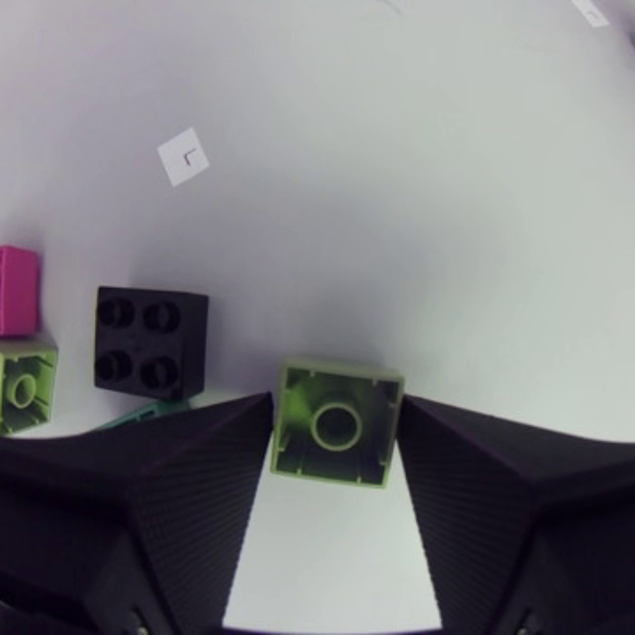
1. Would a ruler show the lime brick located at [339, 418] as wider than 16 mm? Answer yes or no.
Yes.
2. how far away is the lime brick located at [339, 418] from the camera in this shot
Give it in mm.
120 mm.
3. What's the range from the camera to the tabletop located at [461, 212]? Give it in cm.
12.5 cm.
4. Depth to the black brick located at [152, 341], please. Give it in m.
0.106 m.
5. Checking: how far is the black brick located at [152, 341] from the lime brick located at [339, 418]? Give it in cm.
6.1 cm.
